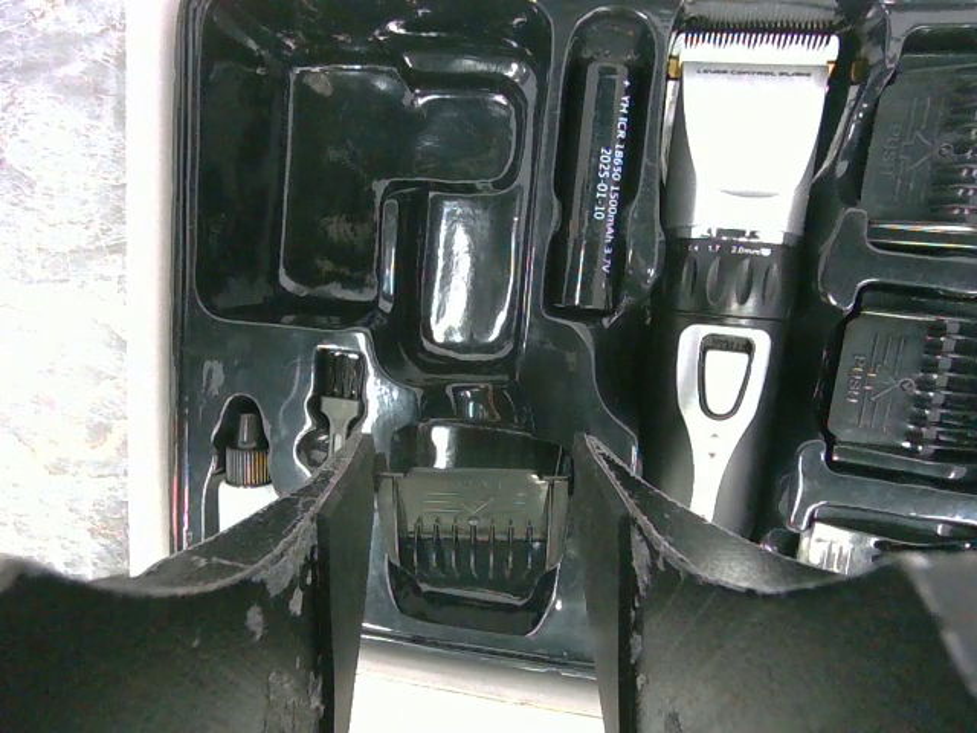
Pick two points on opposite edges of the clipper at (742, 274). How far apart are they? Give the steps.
Physical size ~ 3.5 cm
Edges: (665, 261), (796, 284)
Size in the image = sqrt((796 - 665)**2 + (284 - 261)**2) = 133 px
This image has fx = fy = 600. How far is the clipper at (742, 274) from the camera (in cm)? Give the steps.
Distance from the camera = focal length * physical size / size in the image = 600 * 3.5 / 133 = 15.8 cm
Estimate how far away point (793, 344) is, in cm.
16.2
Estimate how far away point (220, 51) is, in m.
0.17
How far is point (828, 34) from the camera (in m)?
0.16
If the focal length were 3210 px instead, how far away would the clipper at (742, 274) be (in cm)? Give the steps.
Distance from the camera = focal length * physical size / size in the image = 3210 * 3.5 / 133 = 84.5 cm
